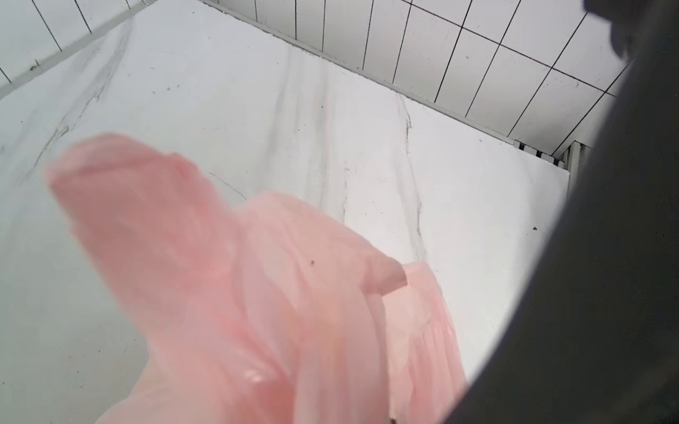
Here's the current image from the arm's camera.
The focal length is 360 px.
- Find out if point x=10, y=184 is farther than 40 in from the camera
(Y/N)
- N
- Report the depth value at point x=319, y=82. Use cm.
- I'd estimate 54 cm.
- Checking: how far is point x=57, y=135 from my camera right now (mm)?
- The depth is 438 mm.
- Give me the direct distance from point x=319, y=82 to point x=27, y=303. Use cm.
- My estimate is 41 cm.
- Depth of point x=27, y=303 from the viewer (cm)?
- I'd estimate 34 cm.
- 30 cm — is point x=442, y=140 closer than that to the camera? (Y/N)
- N
